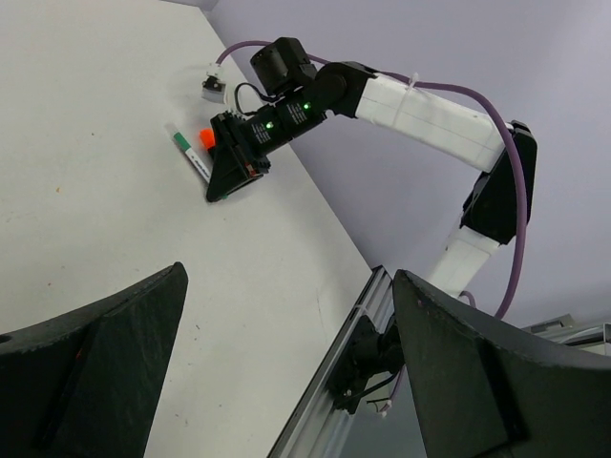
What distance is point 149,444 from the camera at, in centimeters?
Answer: 37.0
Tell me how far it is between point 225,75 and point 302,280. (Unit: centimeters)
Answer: 43.7
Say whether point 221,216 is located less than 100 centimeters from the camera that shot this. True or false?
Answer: true
